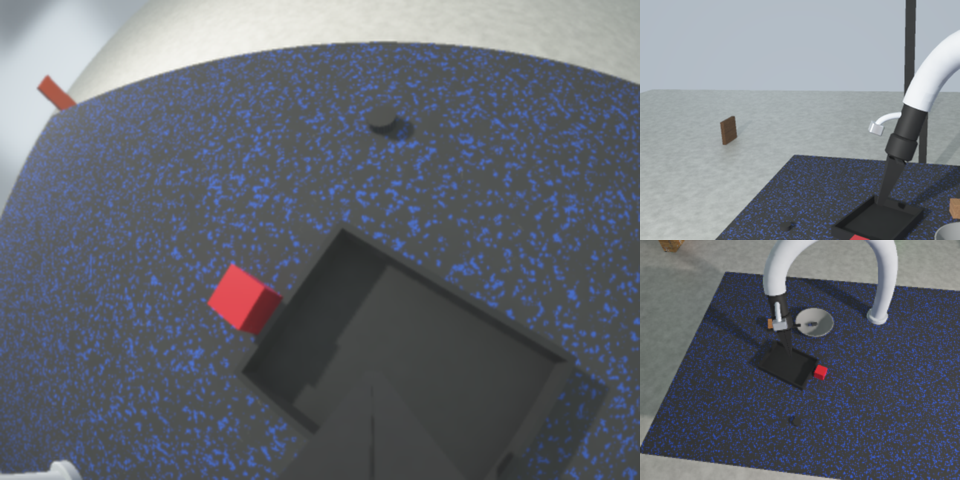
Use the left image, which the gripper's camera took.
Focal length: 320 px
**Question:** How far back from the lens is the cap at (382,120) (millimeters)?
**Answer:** Close to 283 millimeters.

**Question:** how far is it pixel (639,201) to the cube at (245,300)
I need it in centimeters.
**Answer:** I'd say 35.1 centimeters.

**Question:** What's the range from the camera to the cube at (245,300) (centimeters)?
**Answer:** Estimated at 22.6 centimeters.

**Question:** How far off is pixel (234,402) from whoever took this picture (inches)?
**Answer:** 9.3 inches, roughly.

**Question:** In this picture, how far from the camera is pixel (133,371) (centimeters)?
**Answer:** 28.0 centimeters.

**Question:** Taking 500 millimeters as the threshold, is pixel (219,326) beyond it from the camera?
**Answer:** No

